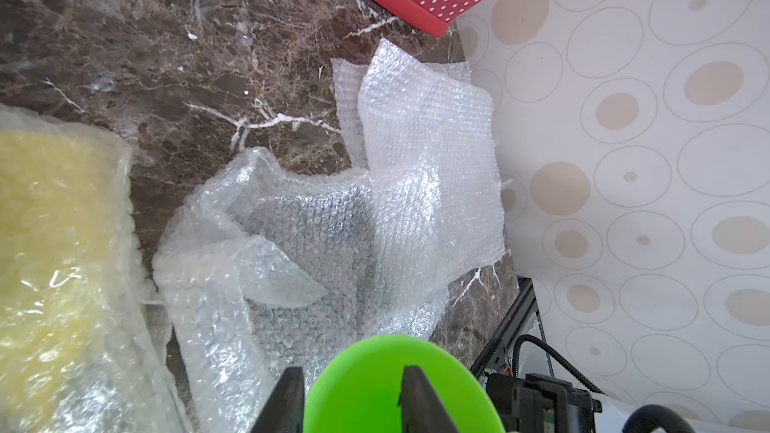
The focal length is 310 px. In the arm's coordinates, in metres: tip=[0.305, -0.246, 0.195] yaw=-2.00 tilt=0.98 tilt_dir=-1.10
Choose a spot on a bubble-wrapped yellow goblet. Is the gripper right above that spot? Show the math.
Bubble-wrapped yellow goblet: pixel (7, 241)
Spot straight below the gripper: (216, 340)
Error right in the image ≈ -0.088 m
Error up in the image ≈ 0.042 m
Image right, in the arm's axes = (cos(yaw), sin(yaw)) = (cos(-2.00), sin(-2.00)) = (-0.416, -0.909)
Image up, in the arm's axes = (-sin(yaw), cos(yaw)) = (0.909, -0.416)
Move = error right × image right + error up × image up = -0.088 × (-0.416, -0.909) + 0.042 × (0.909, -0.416) = (0.075, 0.063) m
Goal = tip + move = (0.305, -0.246) + (0.075, 0.063) = (0.380, -0.183) m
Length of the move = √(0.075² + 0.063²) = 0.098 m
Lined up (within 0.02 m)? 0.098 ≥ 0.02, so no
